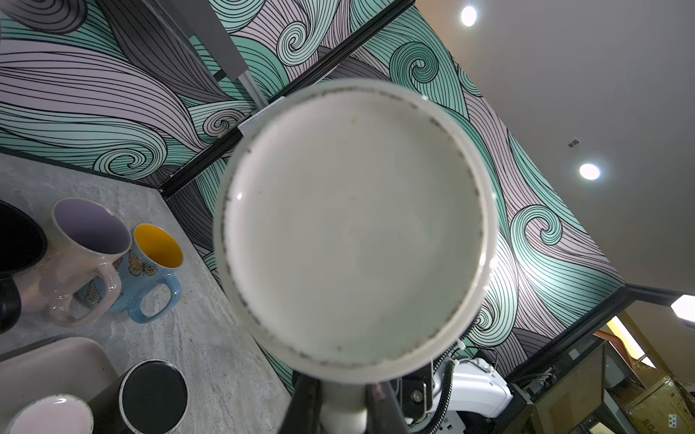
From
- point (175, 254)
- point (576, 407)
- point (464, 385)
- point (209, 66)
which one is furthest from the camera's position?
point (576, 407)

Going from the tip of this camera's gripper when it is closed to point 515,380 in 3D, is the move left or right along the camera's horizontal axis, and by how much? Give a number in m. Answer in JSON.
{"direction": "right", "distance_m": 0.481}

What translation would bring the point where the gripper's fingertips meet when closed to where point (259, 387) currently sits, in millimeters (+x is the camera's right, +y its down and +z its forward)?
(-191, 304, 469)

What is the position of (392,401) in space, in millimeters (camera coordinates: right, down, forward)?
(13, 43, 64)

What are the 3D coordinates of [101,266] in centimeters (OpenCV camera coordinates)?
(-29.6, 4.9, 29.8)

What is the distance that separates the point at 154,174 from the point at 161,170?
2.3 cm

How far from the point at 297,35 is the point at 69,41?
436 millimetres

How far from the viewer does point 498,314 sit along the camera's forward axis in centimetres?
71.1

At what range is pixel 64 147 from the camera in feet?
1.576

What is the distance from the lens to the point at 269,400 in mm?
565

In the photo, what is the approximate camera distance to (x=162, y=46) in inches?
17.83

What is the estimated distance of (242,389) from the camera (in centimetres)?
51.6

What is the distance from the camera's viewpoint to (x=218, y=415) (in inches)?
16.94

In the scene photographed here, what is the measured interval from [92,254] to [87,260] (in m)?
0.010

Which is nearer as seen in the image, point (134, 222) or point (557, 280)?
point (134, 222)

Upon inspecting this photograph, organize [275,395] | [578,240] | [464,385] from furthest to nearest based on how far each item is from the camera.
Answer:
[578,240] → [275,395] → [464,385]

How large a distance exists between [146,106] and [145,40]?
0.460 feet

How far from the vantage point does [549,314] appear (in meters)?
0.706

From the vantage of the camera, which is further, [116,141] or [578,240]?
[578,240]

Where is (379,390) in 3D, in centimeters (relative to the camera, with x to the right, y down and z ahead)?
(1.0, 4.2, 6.5)

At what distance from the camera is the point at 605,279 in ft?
2.315

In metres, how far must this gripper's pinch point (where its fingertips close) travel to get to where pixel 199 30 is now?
0.400

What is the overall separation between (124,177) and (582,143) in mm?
2529

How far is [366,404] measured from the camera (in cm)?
6.6

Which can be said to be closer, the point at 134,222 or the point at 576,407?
the point at 134,222

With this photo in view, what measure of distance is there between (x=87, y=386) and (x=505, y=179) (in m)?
0.964

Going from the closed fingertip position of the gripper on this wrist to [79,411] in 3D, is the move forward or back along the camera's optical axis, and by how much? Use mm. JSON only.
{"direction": "forward", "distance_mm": 108}
